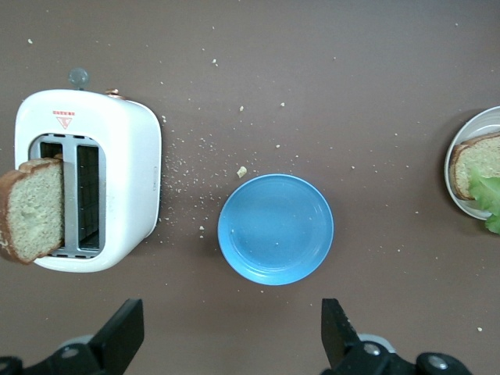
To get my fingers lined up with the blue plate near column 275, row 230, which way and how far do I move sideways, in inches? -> Right: 2.0 inches
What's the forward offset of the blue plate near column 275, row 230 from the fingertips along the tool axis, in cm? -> 36.9 centimeters
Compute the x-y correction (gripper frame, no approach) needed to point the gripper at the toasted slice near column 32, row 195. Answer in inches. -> Left: 8.8 inches; up: 1.7 inches
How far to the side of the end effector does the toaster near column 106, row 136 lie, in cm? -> Left: 15.7 centimeters
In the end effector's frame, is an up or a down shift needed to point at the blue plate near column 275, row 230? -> Down
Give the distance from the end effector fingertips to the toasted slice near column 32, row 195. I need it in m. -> 0.276 meters
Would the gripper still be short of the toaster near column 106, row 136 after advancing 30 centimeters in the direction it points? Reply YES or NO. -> NO
